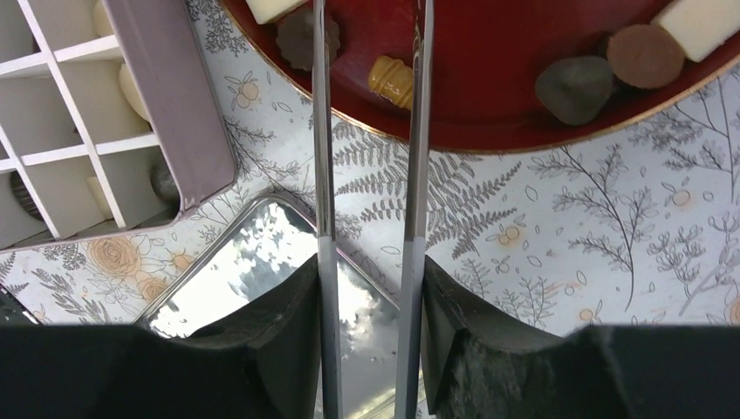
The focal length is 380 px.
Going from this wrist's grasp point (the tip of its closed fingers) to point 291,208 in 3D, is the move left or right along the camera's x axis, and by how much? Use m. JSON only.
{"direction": "left", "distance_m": 0.051}

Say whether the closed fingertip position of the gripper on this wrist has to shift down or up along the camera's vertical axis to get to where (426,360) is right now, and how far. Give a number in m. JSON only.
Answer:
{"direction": "down", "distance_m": 0.026}

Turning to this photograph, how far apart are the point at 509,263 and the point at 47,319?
360 mm

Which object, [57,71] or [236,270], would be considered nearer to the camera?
[57,71]

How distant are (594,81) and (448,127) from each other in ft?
0.229

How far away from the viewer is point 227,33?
8.15 inches

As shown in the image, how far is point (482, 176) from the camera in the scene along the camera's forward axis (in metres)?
0.220

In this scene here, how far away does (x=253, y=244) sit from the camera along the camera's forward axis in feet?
0.827

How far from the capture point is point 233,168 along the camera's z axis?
23.3cm

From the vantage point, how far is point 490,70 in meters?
0.194

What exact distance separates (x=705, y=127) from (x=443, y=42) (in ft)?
0.474

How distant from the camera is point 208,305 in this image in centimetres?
27.5

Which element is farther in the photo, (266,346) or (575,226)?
(575,226)

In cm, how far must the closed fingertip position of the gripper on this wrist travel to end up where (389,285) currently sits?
10.9

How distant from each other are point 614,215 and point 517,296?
0.248 feet

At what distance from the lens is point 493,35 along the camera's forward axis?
0.188 metres

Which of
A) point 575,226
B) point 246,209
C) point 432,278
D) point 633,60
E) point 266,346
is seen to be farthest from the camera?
point 246,209

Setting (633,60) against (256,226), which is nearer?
(633,60)

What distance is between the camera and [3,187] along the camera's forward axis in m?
0.224

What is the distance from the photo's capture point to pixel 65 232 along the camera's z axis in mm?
210

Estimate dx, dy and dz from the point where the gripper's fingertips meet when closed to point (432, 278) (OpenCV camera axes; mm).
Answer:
(18, 1, -37)

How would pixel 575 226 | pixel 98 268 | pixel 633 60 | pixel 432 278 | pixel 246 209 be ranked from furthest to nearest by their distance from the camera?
pixel 98 268
pixel 246 209
pixel 575 226
pixel 633 60
pixel 432 278

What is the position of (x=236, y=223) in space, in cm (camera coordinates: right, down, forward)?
(-9.0, 0.7, 24.9)

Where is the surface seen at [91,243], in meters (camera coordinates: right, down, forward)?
(-0.205, 0.022, 0.271)

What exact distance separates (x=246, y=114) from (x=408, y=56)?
0.328 feet

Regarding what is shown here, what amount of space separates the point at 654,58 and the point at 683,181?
0.078 metres

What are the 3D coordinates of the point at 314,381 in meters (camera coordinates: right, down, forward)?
(-0.018, 0.050, 0.113)
